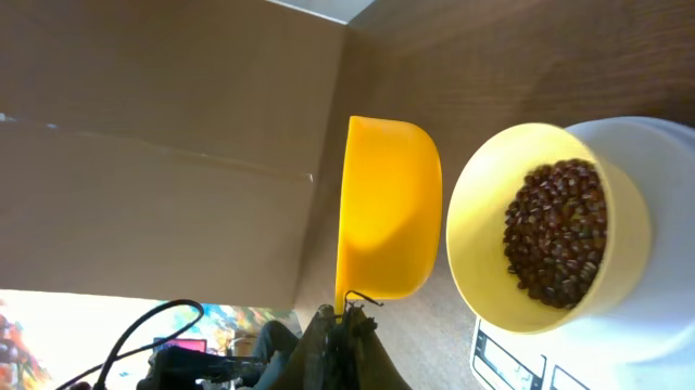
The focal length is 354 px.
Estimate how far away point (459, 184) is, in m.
0.25
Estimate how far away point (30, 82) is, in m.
0.79
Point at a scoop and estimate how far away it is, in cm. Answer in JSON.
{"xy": [388, 205], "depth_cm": 10.7}
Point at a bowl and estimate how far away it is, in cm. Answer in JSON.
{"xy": [544, 226], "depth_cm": 22.5}
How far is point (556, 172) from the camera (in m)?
0.22
